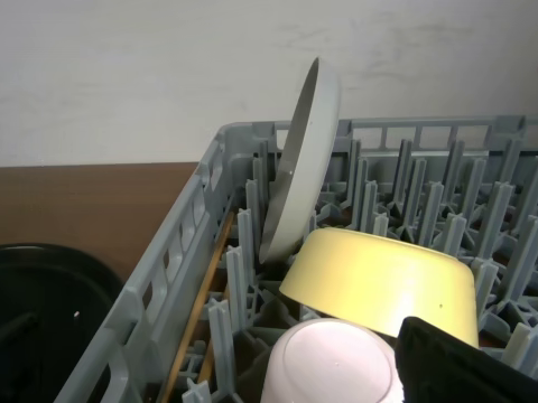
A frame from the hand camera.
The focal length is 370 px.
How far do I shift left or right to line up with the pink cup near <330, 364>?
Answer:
1.8 inches to the right
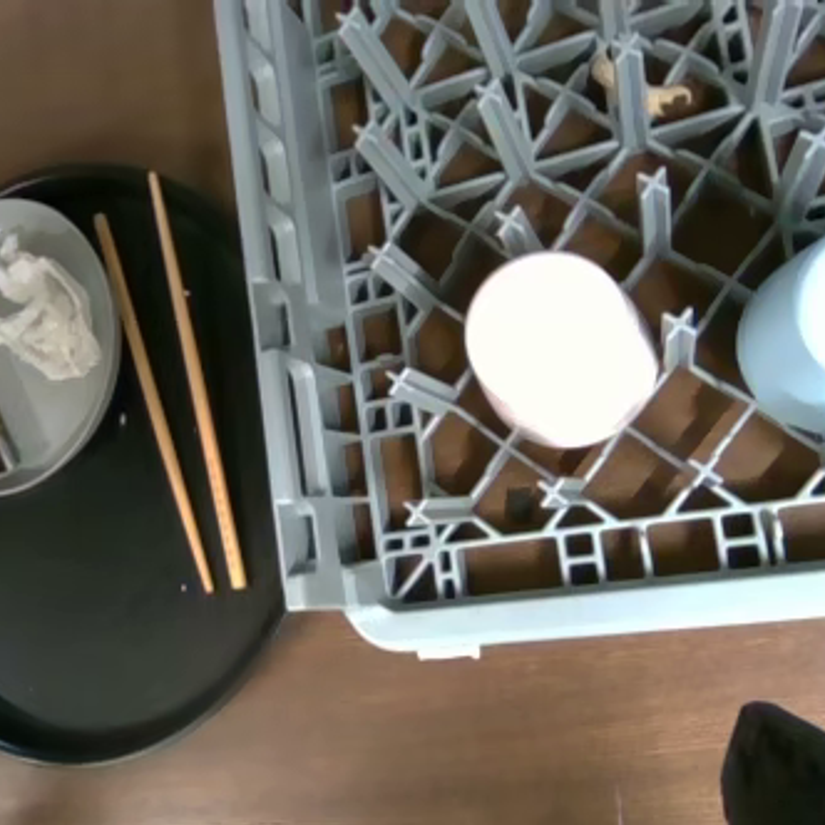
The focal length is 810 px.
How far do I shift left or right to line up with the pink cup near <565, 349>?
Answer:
3.2 inches to the right
